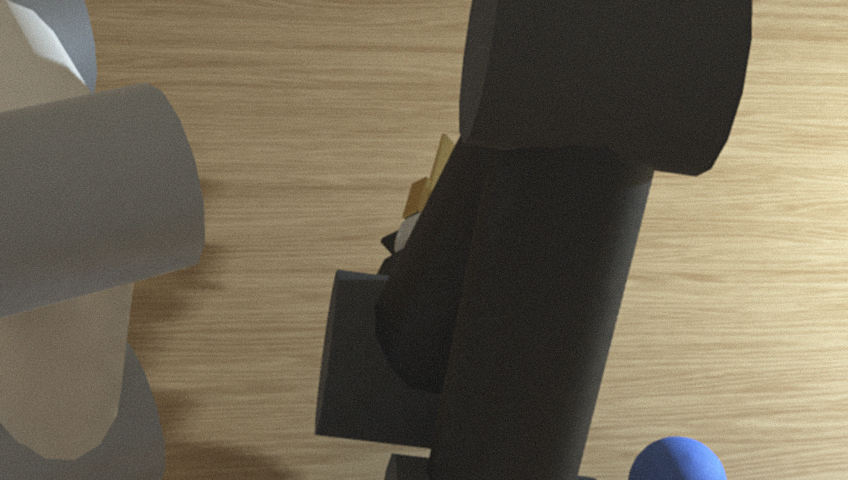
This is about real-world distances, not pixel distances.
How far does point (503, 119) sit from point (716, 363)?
517 millimetres

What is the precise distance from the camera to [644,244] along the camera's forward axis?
3.945 feet

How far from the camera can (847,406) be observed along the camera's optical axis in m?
1.109

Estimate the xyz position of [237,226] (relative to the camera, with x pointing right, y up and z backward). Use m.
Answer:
(-0.147, 0.011, -1.138)

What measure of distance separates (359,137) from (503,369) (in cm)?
53.9

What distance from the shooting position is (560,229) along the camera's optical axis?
0.693m

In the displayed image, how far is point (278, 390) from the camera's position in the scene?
1027mm

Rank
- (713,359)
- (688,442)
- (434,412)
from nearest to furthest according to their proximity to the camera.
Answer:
1. (434,412)
2. (688,442)
3. (713,359)

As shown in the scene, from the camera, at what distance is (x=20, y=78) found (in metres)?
0.649

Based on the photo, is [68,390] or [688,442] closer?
[68,390]

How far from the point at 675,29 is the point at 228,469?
1.566 ft

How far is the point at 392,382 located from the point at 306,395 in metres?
0.166

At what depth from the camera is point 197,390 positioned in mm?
1015

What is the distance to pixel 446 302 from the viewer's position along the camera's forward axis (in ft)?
2.656

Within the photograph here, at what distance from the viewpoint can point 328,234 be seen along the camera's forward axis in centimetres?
114.8

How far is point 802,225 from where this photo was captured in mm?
1254

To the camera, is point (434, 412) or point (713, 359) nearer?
point (434, 412)

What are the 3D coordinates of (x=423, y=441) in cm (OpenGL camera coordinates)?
(0.0, -12.6, -90.5)

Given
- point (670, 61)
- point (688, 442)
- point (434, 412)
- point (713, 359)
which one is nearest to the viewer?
point (670, 61)

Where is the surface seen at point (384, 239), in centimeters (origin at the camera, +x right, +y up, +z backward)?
(-2.9, 0.0, -106.8)

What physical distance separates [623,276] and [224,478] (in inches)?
14.36

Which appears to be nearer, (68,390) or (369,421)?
(68,390)

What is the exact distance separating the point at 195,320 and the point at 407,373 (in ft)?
0.815
